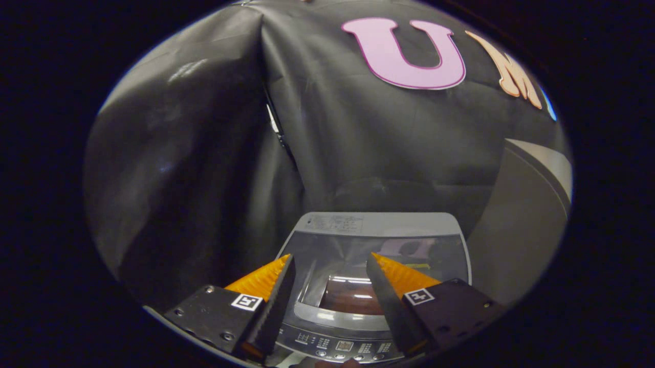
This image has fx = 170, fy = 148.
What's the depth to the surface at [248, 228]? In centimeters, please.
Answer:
about 32.1cm
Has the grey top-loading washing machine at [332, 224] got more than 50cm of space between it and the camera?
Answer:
no
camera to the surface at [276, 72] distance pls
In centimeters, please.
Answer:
about 25.3cm
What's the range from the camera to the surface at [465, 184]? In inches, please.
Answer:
about 12.2in
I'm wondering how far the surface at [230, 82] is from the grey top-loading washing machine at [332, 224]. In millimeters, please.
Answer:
about 394mm
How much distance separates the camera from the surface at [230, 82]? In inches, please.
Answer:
about 8.0in
